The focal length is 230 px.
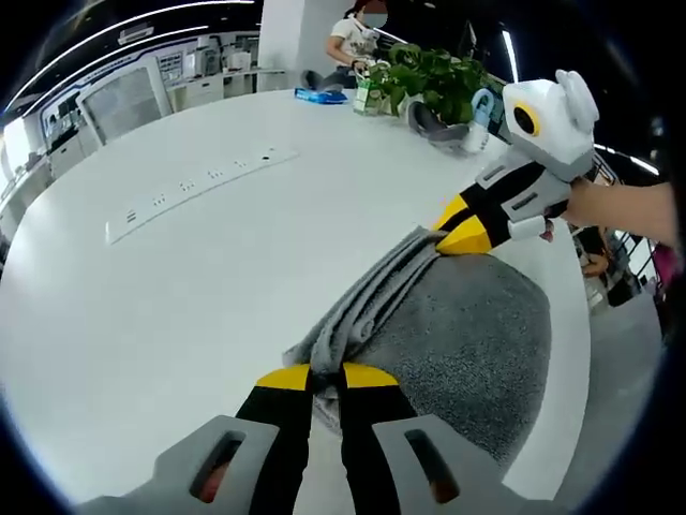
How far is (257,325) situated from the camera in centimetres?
14.2

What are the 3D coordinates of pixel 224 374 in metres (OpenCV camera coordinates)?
(-0.069, 0.071, 0.116)

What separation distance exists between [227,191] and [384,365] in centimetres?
23.5

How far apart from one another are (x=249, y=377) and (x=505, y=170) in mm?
254

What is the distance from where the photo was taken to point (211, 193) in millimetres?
226

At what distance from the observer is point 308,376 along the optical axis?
9.3 centimetres

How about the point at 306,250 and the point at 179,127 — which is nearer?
the point at 306,250

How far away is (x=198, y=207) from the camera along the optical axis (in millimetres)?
208

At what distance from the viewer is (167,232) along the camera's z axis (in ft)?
0.59

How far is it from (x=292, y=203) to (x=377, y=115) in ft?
1.73

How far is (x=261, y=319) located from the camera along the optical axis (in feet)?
0.48

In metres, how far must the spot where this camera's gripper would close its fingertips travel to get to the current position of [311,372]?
0.03

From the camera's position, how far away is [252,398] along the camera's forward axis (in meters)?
0.07

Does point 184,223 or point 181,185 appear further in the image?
point 181,185

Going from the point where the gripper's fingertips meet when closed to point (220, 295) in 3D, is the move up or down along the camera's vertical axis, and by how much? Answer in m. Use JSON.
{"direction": "up", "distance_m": 0.025}

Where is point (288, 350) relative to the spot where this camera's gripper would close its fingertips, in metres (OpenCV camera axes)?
(-0.027, 0.005, 0.007)

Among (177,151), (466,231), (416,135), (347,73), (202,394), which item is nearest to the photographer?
(202,394)

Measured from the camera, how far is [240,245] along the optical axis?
0.605 ft

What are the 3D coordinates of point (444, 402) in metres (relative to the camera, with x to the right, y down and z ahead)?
(0.061, 0.081, 0.100)

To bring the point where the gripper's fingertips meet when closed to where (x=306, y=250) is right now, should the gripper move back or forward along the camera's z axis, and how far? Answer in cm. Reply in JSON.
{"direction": "forward", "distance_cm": 6.7}

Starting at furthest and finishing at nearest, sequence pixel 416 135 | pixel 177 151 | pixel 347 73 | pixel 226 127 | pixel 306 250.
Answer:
pixel 347 73, pixel 416 135, pixel 226 127, pixel 177 151, pixel 306 250

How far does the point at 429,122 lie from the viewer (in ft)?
1.65

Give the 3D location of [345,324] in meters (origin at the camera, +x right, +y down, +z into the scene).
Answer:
(0.005, 0.035, 0.121)

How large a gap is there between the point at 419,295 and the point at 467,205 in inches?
3.56

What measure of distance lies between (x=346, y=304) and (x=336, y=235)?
9.2 centimetres

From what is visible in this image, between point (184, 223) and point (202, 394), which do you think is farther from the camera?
point (184, 223)

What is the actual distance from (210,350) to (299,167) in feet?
0.80
